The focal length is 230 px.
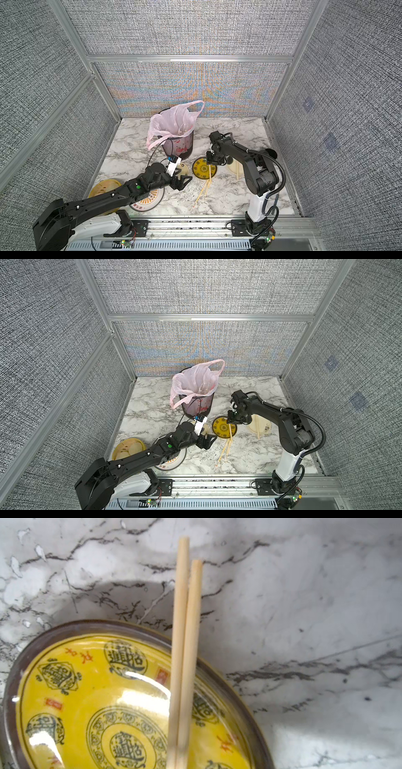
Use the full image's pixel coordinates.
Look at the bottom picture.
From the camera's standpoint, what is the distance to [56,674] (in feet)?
0.384

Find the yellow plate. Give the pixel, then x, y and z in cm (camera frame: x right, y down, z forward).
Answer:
[80, 690], at (-6.8, 2.5, 12.1)

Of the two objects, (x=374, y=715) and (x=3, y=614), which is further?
(x=3, y=614)

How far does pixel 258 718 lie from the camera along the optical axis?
0.113 metres

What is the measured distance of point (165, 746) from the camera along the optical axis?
12.2cm

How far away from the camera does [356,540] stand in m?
0.091

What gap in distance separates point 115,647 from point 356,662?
0.100 metres

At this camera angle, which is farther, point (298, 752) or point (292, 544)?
point (298, 752)

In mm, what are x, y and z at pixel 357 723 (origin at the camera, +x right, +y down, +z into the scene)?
(66, 32, 107)

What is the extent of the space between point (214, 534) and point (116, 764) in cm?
12.9

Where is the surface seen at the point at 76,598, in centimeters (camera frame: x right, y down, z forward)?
(-6.6, -2.2, 11.6)

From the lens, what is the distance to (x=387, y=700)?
4.05 inches

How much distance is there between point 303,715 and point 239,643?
0.042 meters

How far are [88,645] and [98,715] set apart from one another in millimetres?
44

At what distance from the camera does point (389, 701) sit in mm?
103

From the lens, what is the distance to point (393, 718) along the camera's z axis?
0.342 ft

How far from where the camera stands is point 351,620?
0.097m
